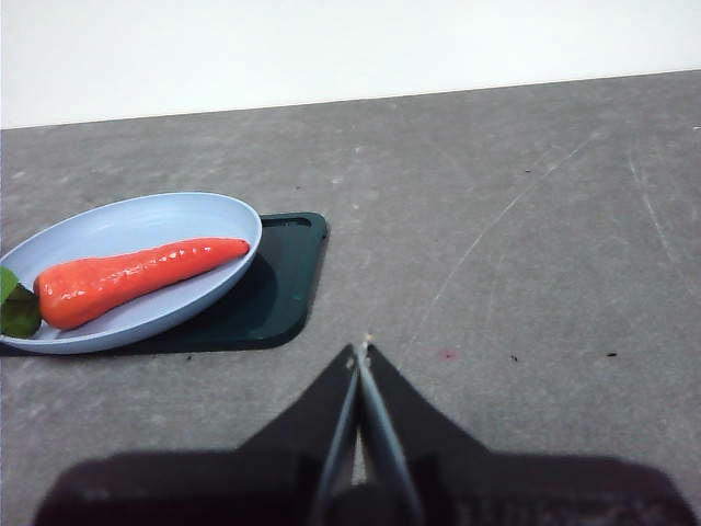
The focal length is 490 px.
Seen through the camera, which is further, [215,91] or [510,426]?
[215,91]

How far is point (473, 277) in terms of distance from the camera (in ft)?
1.133

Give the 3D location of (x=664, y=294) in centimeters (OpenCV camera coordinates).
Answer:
(19.0, 2.0, 30.9)

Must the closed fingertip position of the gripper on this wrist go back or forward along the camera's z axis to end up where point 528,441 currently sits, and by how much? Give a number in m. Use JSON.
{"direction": "forward", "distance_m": 0.113}

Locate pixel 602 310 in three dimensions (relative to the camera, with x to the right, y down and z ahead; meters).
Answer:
(0.149, 0.030, 0.303)

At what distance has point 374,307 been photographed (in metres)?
0.330

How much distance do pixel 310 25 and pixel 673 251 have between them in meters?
0.545

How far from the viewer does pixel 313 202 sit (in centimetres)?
46.9

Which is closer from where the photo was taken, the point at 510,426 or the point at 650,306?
the point at 510,426

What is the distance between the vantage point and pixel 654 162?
457 mm

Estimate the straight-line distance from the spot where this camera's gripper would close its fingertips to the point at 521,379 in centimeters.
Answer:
17.1

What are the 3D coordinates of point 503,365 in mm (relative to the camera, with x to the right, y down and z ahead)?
(80, 58, 276)

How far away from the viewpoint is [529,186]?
44.6 centimetres

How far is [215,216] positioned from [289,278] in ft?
0.357

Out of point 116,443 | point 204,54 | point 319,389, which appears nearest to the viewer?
point 319,389

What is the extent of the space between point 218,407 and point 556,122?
48.6 cm

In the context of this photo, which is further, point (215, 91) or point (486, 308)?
point (215, 91)

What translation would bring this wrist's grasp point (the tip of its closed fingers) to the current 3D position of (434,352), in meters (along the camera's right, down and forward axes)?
(0.043, 0.024, 0.167)

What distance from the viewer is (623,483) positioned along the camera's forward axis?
54mm

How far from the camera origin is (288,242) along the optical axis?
15.88 inches

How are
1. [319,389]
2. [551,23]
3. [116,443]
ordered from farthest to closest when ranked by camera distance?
[551,23] > [116,443] > [319,389]

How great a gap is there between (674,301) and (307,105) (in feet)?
1.860

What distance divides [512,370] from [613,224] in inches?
7.03

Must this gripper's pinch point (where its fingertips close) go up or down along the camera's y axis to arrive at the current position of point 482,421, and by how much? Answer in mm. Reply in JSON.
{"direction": "down", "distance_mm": 50}

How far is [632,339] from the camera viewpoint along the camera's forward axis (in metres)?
0.281

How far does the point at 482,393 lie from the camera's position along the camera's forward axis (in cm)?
26.2

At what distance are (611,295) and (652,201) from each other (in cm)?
13.7
